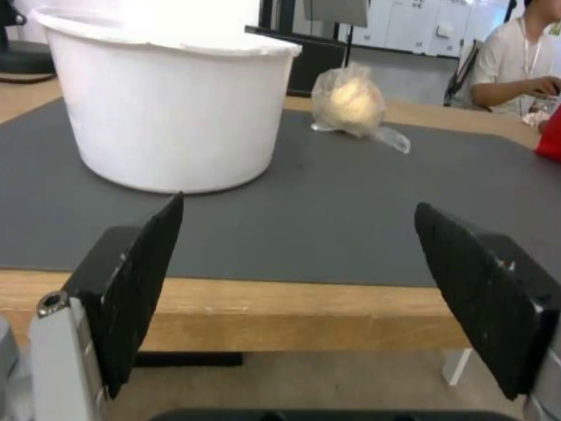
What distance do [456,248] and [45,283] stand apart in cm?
19.3

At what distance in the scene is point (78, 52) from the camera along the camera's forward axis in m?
0.19

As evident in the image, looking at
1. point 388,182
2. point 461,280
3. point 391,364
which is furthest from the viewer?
point 391,364

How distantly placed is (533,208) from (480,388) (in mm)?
1118

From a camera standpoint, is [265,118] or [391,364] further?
[391,364]

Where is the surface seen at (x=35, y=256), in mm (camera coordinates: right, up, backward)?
(-140, -20, -168)

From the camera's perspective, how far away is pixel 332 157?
36.6 centimetres

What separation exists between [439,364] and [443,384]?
3.18 inches

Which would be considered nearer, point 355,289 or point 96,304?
point 96,304

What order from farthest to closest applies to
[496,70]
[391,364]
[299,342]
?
[496,70] > [391,364] > [299,342]

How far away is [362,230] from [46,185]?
0.25m

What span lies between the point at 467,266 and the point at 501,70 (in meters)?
2.27

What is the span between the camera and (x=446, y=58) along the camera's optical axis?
2882 mm

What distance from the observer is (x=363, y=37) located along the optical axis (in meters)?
2.68

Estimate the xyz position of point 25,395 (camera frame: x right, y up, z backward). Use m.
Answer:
(-0.061, -0.033, -0.070)

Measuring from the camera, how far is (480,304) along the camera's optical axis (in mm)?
90

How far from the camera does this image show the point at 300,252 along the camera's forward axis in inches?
8.28

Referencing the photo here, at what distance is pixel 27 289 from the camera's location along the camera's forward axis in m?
0.15

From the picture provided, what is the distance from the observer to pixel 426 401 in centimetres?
109.2

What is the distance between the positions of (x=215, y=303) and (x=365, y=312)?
0.287 ft

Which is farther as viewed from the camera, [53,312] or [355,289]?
[355,289]

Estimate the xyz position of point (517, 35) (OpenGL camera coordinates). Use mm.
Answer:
(1427, 791, -1834)

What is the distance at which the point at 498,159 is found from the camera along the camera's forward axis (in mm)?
463
